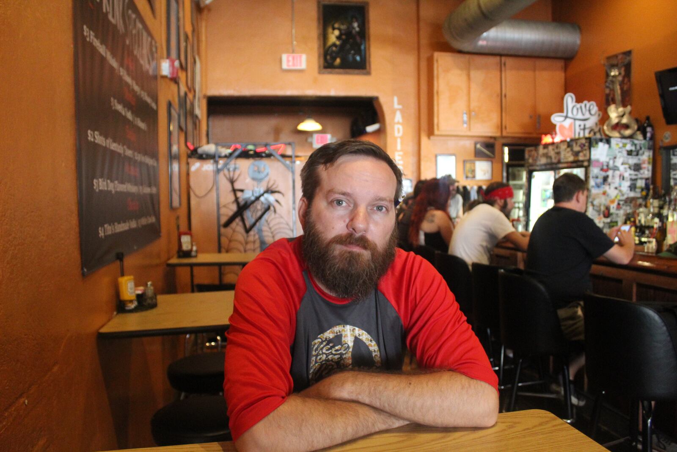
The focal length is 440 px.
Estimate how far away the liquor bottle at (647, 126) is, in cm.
510.9
